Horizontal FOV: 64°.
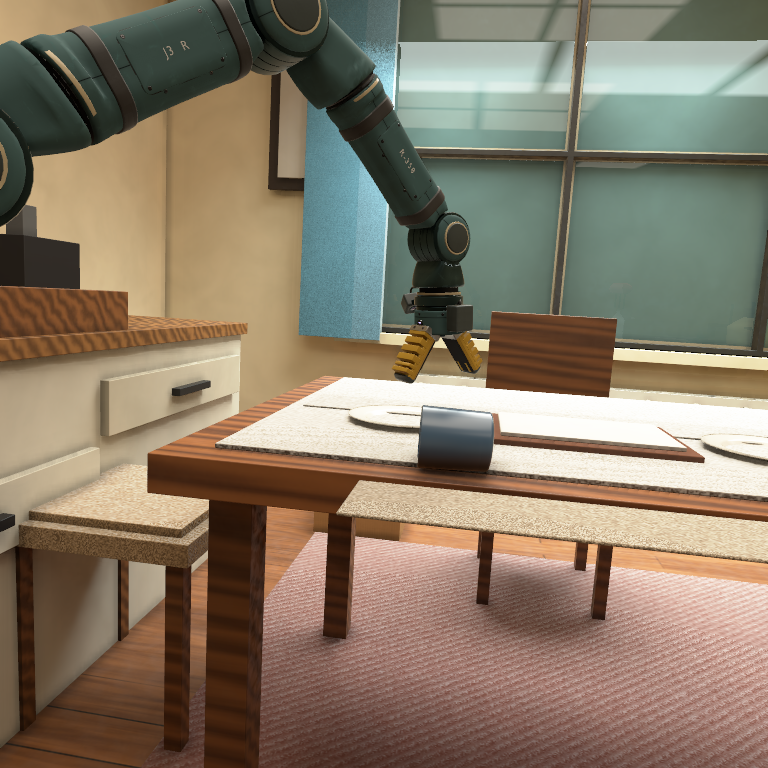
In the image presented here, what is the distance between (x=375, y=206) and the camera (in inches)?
128.06

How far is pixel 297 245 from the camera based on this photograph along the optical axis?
3.488m

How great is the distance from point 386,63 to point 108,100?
9.777ft

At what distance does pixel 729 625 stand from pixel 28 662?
81.00 inches

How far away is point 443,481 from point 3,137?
0.601 meters

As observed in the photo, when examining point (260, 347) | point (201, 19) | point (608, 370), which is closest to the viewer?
point (201, 19)

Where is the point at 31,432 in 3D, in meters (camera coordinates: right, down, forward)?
(-0.780, 0.107, 1.346)

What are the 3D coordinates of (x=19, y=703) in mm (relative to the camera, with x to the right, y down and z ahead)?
(-823, 722, 1374)

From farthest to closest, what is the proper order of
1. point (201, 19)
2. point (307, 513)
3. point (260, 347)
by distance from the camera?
point (260, 347) > point (307, 513) > point (201, 19)

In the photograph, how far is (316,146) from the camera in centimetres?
326.3

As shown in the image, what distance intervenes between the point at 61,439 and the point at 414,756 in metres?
1.091

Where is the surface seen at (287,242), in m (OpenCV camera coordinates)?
(-0.554, -0.813, 3.495)

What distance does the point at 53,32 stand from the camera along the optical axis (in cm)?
258.0

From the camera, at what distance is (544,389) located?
2.325 metres

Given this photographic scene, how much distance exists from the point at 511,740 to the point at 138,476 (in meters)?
1.128

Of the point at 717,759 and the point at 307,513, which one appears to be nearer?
the point at 717,759

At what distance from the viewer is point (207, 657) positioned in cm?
97.0

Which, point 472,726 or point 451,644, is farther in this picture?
point 451,644

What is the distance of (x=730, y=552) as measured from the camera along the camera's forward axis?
1.892ft

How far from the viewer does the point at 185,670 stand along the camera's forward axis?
1.316 meters

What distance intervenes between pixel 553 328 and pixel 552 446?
1376 mm

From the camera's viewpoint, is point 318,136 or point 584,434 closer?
point 584,434

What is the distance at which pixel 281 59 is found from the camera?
0.654m
